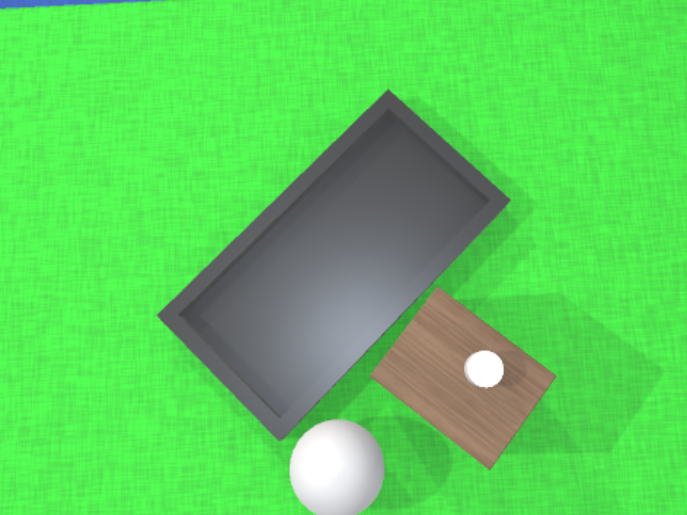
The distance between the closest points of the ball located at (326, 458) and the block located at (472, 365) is 2 cm.
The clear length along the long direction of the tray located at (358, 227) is 15 cm.
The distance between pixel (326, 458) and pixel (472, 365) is 8 cm.
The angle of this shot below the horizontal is 80 degrees.
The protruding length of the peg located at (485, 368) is 1 cm.
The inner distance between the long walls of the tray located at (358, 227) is 7 cm.
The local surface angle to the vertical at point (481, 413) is 90 degrees.
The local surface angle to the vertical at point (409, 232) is 90 degrees.
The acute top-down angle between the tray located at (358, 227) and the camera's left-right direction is 46 degrees.
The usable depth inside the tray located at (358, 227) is 1 cm.
